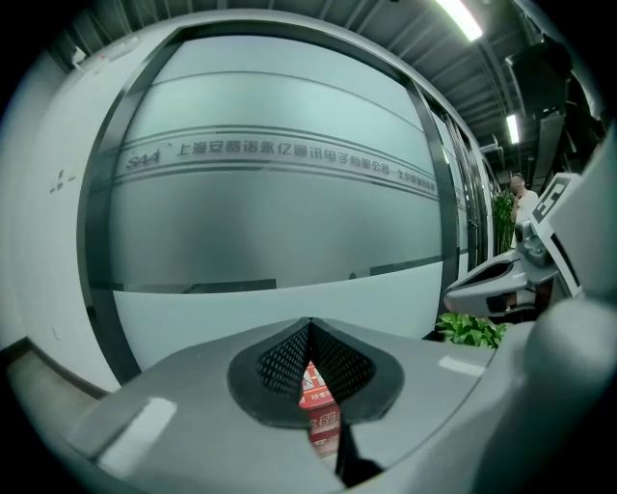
Prompt: Which object, the surface at (x=280, y=318) or the surface at (x=355, y=216), has more distance to the camera?
Response: surface at (x=355, y=216)

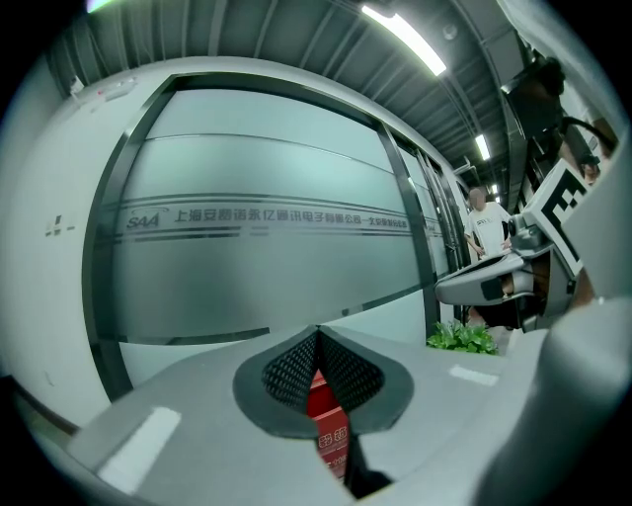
Prompt: Which object, the surface at (x=292, y=332) or the surface at (x=320, y=283), has more distance to the camera?
Response: surface at (x=320, y=283)

